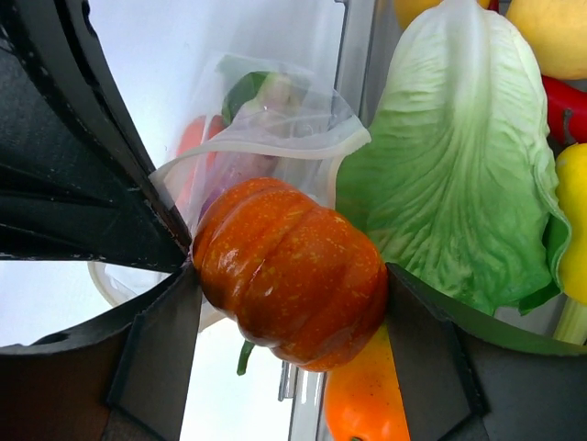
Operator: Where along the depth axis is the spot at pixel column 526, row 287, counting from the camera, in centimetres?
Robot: 16.7cm
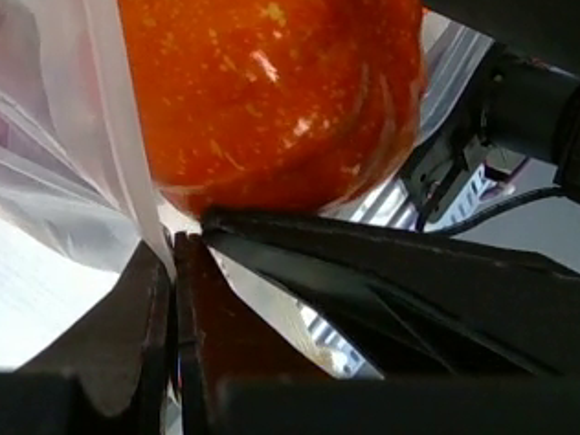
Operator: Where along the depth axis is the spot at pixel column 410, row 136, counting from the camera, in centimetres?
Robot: 14.8cm
